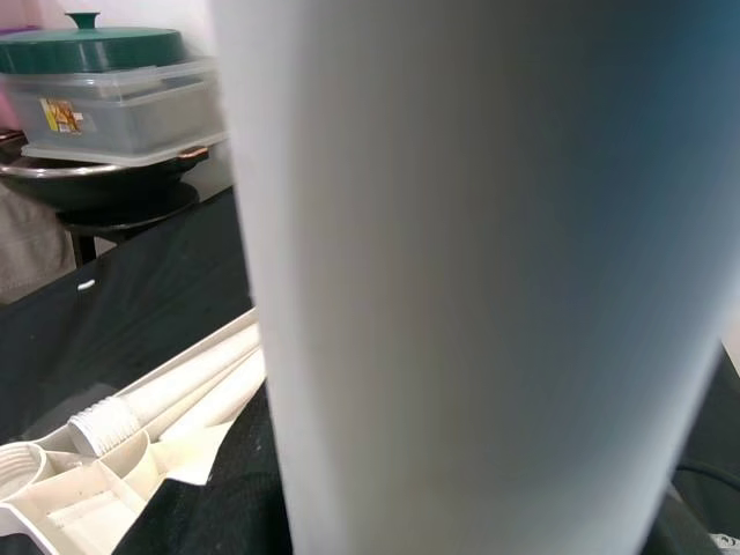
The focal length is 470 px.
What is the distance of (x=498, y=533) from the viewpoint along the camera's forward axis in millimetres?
63

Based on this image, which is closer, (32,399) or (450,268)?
(450,268)

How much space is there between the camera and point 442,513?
0.205ft

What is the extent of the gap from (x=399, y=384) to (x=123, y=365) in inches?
18.41

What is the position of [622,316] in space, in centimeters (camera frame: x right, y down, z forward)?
(2.7, 0.4, 5.1)

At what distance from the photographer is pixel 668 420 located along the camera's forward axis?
62 mm

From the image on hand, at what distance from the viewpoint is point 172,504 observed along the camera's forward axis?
6.5cm

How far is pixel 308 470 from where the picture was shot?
0.065 meters

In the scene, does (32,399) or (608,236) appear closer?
(608,236)

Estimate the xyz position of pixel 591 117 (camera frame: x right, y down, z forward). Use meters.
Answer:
(0.020, -0.015, 0.043)

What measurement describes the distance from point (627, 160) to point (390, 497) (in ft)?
0.161

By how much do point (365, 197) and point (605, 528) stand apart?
5.5 centimetres

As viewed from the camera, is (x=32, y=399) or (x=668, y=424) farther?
(x=32, y=399)

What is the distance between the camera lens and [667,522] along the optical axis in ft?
0.201

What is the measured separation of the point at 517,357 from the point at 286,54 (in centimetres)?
4.0

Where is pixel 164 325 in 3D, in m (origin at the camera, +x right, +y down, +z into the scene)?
(-0.220, 0.049, 0.502)

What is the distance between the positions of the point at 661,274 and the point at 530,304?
15 mm

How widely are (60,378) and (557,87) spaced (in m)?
0.520

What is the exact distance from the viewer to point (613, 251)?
48 mm

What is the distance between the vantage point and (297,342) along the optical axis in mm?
60

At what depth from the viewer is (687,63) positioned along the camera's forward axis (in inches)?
1.65
